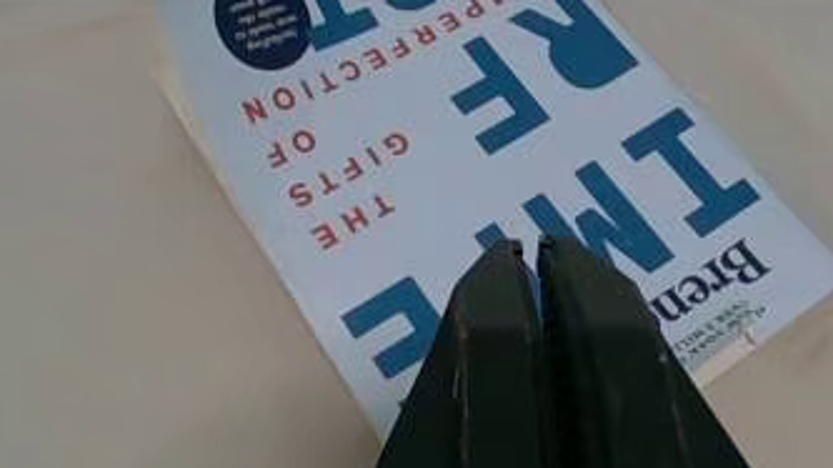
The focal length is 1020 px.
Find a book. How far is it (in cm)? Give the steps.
Location: (403, 88)
Endpoints: (280, 275), (634, 39)
Apparent size = √((634 − 280)² + (275 − 39)²) = 425 px
Real size ≈ 13.9 cm
Depth = focal length × real size ÷ apparent size = 1020 × 13.9 ÷ 425 = 33.4 cm
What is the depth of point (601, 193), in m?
0.309
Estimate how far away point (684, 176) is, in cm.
31.1
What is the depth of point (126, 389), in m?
0.324
